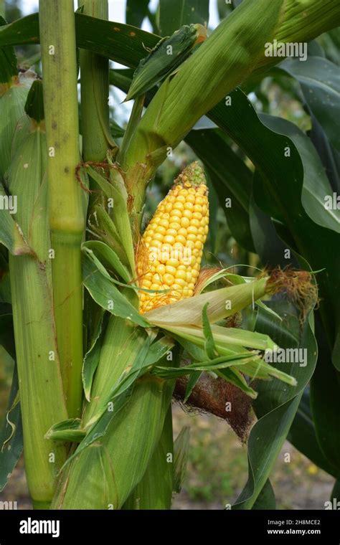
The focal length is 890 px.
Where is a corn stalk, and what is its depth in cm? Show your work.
Pixel: (34, 308)
Opposite edges: (34, 84), (43, 506)
Size in the image = √((43 - 34)² + (506 - 84)²) = 422 px
Real size ≈ 29.1 cm
Distance = focal length × real size / size in the image = 890 × 29.1 / 422 = 61.4 cm
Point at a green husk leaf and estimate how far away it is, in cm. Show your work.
Pixel: (215, 301)
Opposite edges: (150, 321), (265, 287)
Size in the image = √((265 - 150)² + (321 - 287)²) = 120 px
Real size ≈ 8.0 cm
Distance = focal length × real size / size in the image = 890 × 8.0 / 120 = 59.3 cm
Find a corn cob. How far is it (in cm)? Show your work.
Pixel: (174, 242)
Opposite edges: (153, 308), (197, 163)
Size in the image = √((197 - 153)² + (308 - 163)²) = 152 px
Real size ≈ 10.5 cm
Distance = focal length × real size / size in the image = 890 × 10.5 / 152 = 61.5 cm
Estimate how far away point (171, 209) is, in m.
0.620
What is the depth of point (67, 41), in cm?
58.3
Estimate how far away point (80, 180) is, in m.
0.589
